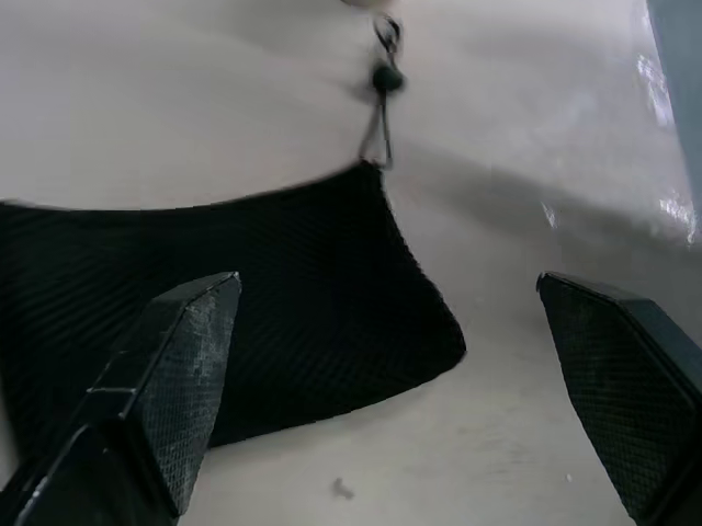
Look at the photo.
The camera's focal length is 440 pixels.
Judging by depth only, is the point at x=610, y=91 nearer to the viewer than the point at x=416, y=468? Return JSON. -> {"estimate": false}
Judging by depth only, is the point at x=221, y=206 nearer to the viewer than the point at x=597, y=224? Return JSON. -> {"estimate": true}
Judging by depth only, is the point at x=572, y=261 nearer to the viewer than the point at x=597, y=115? Return JSON. -> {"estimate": true}
How far is the point at x=388, y=71 from me, looking through this camera, in inches? Roughly is fine. Return JSON. -> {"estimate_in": 9}
Estimate, in the real 3D scene, the distance from the point at x=416, y=468 to the point at x=388, y=71. Use inches. Roughly is fine. Return JSON. -> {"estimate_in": 8}
Work out how far the point at x=572, y=261 is from the point at x=597, y=115. Use inches. Roughly is fine. Return JSON. -> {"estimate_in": 4}
